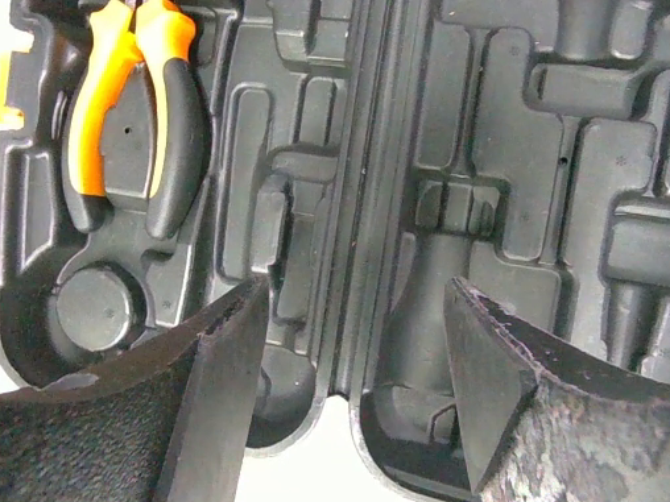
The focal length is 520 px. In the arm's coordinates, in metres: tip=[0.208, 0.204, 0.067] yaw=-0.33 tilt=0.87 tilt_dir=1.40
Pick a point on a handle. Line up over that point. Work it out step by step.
Handle: pixel (165, 30)
Where the gripper would land: (375, 274)
Offset right in the image ≈ -0.081 m
Offset up in the image ≈ 0.092 m
Image right, in the arm's axes = (cos(yaw), sin(yaw)) = (cos(-0.33), sin(-0.33)) = (0.946, -0.324)
Image up, in the arm's axes = (-sin(yaw), cos(yaw)) = (0.324, 0.946)
Move = offset right × image right + offset up × image up = -0.081 × (0.946, -0.324) + 0.092 × (0.324, 0.946) = (-0.047, 0.113) m
Target = tip + move = (0.208, 0.204) + (-0.047, 0.113) = (0.161, 0.317) m
Distance to move = √((-0.047)² + 0.113²) = 0.122 m
Lined up before the move (within 0.02 m)? 0.122 ≥ 0.02, so no
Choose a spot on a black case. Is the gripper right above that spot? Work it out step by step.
Black case: pixel (508, 96)
Where the gripper would land: (375, 274)
Offset right in the image ≈ 0.045 m
Offset up in the image ≈ 0.062 m
Image right, in the arm's axes = (cos(yaw), sin(yaw)) = (cos(-0.33), sin(-0.33)) = (0.946, -0.324)
Image up, in the arm's axes = (-sin(yaw), cos(yaw)) = (0.324, 0.946)
Move = offset right × image right + offset up × image up = 0.045 × (0.946, -0.324) + 0.062 × (0.324, 0.946) = (0.063, 0.044) m
Target = tip + move = (0.208, 0.204) + (0.063, 0.044) = (0.271, 0.248) m
Distance to move = √(0.063² + 0.044²) = 0.077 m
Lined up (within 0.02 m)? 0.077 ≥ 0.02, so no
